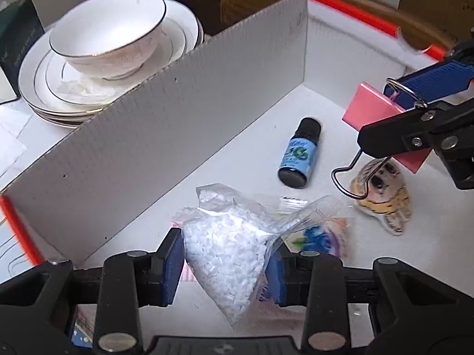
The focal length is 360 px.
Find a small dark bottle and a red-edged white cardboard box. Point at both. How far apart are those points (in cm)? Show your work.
Small dark bottle: at (296, 163), depth ≈ 26.6 cm
Red-edged white cardboard box: at (217, 116), depth ≈ 28.5 cm
Offset across the image ≈ 7.1 cm
Depth offset = 28.5 − 26.6 = 1.9 cm
Total distance = √(offset across the image² + depth offset²) = √(7.1² + 1.9²) = 7.3 cm
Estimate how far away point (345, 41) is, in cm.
28.0
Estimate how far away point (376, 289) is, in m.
0.086
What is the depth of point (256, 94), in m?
0.307
